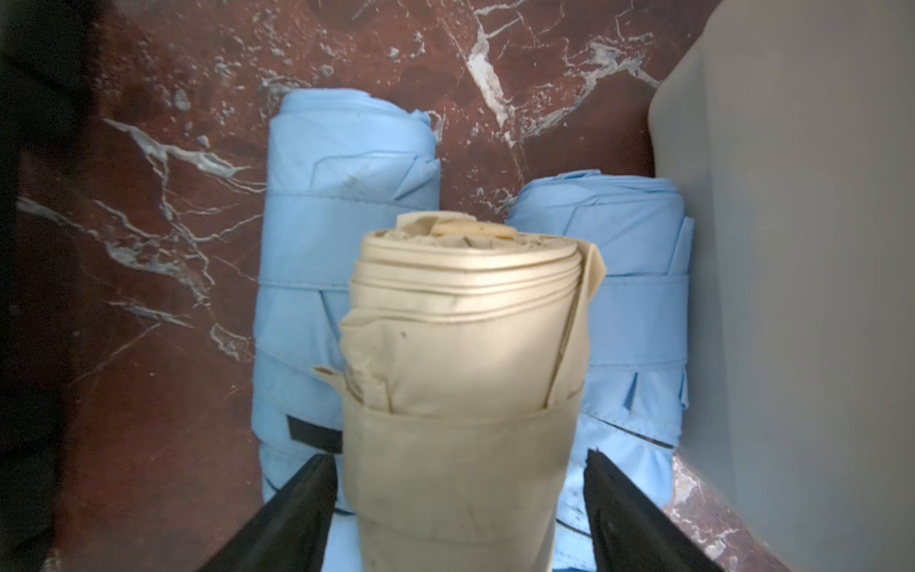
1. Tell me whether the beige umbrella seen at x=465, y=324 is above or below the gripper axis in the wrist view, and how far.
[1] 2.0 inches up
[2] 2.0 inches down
1
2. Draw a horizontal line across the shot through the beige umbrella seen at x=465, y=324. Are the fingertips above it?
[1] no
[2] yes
1
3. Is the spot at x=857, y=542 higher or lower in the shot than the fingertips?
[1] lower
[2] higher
1
